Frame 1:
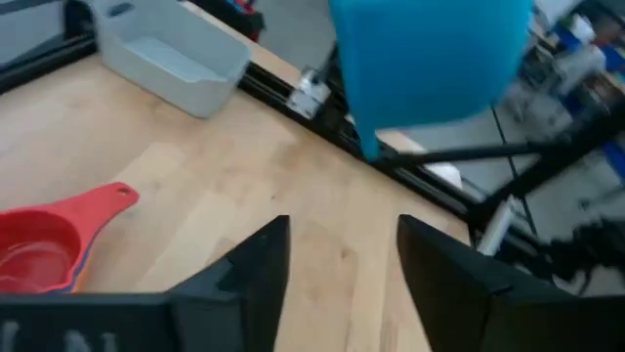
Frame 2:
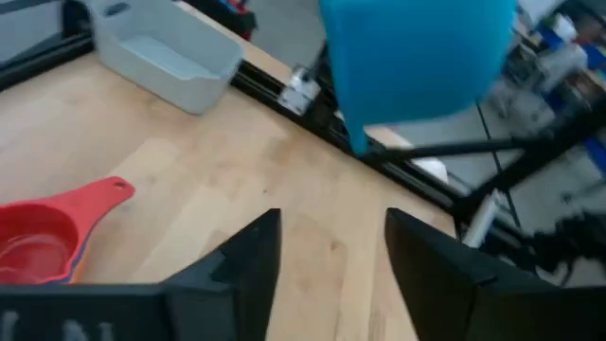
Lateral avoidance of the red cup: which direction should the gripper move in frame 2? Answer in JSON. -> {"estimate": "right"}
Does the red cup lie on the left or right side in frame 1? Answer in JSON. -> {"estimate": "left"}
